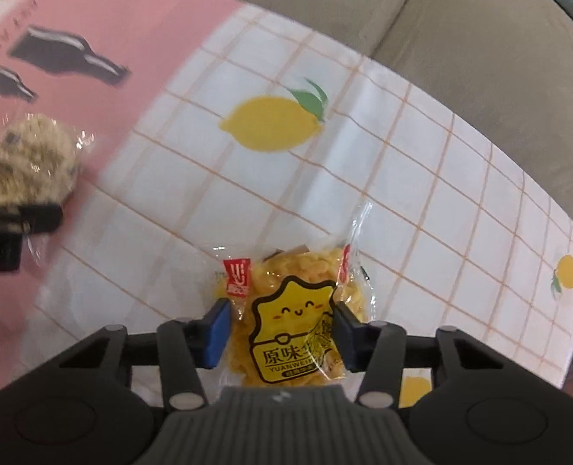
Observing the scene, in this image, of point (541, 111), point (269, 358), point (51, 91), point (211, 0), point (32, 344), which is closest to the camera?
point (269, 358)

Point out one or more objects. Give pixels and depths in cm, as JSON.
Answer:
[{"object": "smiling star label", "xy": [291, 324], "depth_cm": 13.3}]

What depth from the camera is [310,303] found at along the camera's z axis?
0.134 meters

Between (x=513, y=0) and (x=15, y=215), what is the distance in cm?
63.7

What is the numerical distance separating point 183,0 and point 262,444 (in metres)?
0.322

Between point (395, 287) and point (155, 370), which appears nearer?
point (155, 370)

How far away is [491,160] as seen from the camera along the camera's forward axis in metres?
0.245

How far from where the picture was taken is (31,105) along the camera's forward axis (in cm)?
19.1

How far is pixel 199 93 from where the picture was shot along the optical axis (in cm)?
21.3

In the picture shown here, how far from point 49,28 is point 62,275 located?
249 mm

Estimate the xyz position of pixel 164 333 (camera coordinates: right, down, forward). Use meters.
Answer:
(-0.035, 0.030, 0.087)

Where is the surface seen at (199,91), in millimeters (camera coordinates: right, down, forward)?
(-63, -102, 214)

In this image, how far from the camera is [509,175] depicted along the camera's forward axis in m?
0.246

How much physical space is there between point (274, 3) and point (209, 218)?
0.216m

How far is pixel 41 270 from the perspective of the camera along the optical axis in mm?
174

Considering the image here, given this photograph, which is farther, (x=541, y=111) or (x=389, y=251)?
(x=541, y=111)

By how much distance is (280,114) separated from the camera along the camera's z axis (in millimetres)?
219

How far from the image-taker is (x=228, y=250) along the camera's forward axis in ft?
0.645
